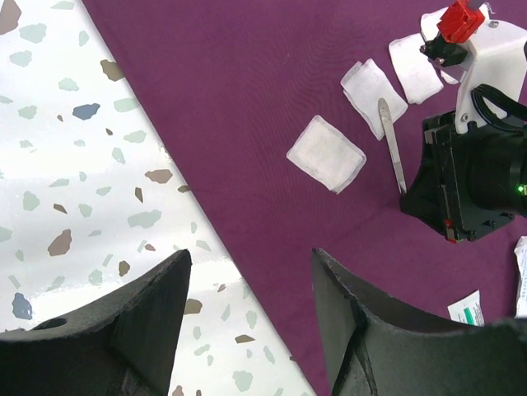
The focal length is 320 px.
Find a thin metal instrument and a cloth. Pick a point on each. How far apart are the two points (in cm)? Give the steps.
Thin metal instrument: pixel (384, 115), depth ≈ 32.5 cm
Cloth: pixel (323, 152), depth ≈ 30.5 cm
Difference across the image ≈ 7.8 cm
Depth difference = 32.5 - 30.5 = 2.0 cm
Distance = sqrt(difference across the image^2 + depth difference^2) = sqrt(7.8^2 + 2.0^2) = 8.1 cm
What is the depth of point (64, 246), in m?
0.243
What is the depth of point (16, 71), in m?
0.229
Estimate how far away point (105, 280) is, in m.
0.253
